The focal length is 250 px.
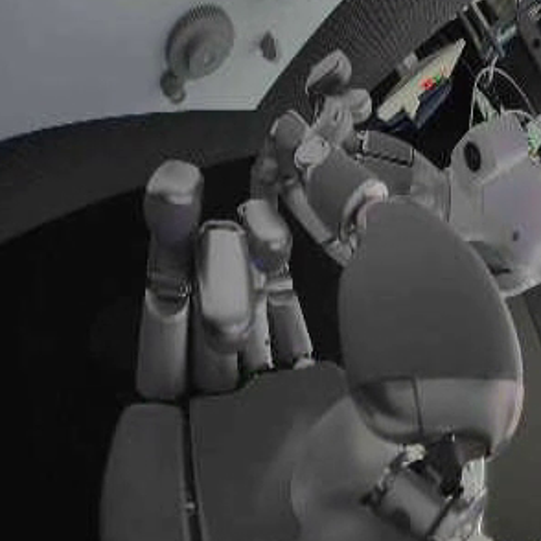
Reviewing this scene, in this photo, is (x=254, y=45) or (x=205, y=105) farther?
(x=205, y=105)

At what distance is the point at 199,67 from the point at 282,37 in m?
0.112

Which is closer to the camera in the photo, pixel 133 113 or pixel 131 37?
pixel 131 37

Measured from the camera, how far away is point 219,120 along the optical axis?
0.307 metres

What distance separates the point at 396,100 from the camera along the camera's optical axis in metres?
1.151

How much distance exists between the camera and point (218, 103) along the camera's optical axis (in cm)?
27.0

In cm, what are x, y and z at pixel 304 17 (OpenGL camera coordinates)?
(2.9, 21.8, -20.7)

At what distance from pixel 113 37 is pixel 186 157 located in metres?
0.212

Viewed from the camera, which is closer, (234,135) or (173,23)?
(173,23)

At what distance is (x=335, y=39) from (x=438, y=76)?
1.413 meters

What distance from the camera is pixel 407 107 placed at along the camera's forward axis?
1.309 meters

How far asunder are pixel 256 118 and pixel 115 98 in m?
0.240

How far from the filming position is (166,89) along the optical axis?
7.28 inches

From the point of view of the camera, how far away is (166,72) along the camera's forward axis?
181 mm

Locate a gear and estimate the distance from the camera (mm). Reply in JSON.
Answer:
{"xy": [205, 41], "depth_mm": 158}

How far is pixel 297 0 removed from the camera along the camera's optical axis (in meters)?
0.180

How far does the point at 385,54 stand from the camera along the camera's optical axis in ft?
1.273

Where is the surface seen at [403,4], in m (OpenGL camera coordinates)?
(0.198, 0.333, -0.252)
